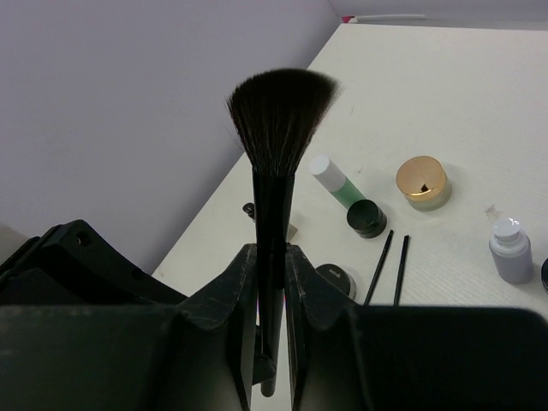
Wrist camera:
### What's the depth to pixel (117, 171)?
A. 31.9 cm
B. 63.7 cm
B

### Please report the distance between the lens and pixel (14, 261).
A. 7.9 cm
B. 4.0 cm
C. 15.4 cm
C

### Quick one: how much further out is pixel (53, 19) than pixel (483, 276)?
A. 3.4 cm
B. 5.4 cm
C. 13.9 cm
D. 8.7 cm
C

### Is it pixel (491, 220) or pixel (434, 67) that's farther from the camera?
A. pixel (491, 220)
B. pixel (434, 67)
B

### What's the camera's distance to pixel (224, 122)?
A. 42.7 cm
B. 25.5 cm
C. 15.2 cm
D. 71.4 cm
D

